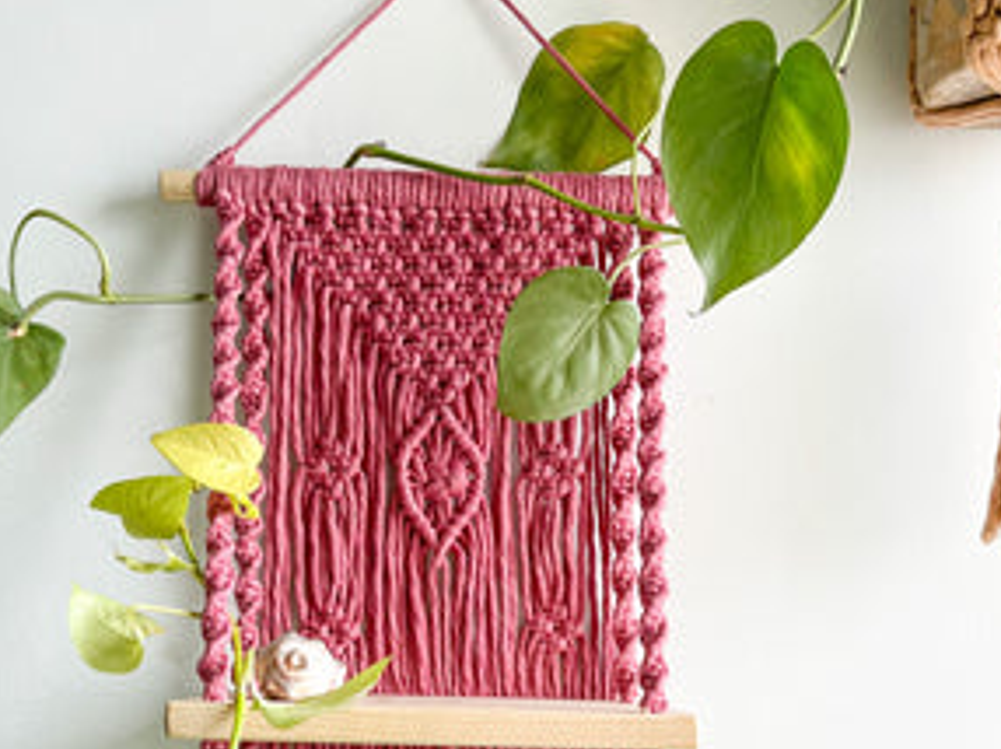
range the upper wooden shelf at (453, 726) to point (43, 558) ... 27cm
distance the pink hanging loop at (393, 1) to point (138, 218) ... 17cm
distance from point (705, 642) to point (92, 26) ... 45cm
